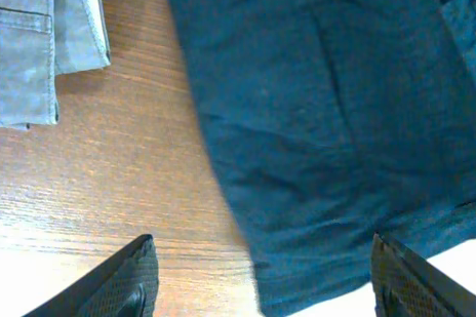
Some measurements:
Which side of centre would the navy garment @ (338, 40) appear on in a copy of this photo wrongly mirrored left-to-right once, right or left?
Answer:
Left.
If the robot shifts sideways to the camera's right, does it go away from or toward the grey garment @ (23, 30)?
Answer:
Away from.
